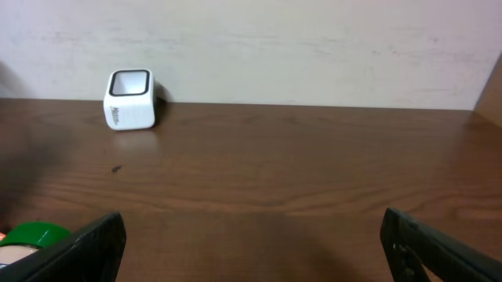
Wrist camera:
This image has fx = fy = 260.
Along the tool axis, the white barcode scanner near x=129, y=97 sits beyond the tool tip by 0.387 meters.
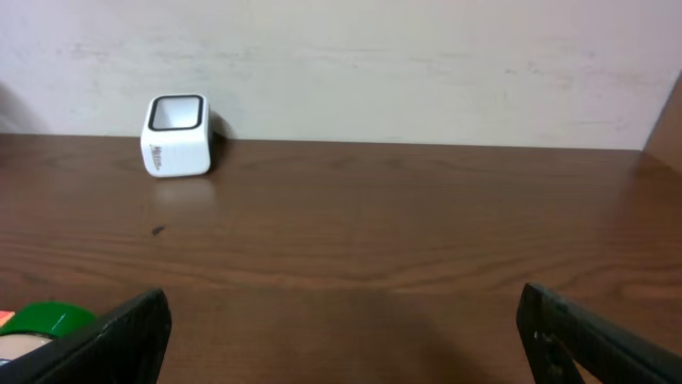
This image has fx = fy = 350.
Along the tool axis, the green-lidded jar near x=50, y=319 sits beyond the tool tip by 0.085 meters.
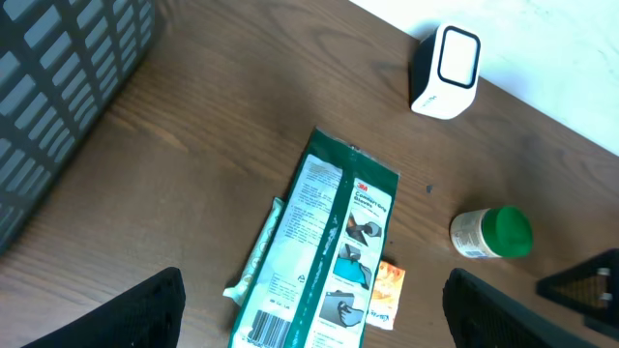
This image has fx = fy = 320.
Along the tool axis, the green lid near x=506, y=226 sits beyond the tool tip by 0.264 meters.
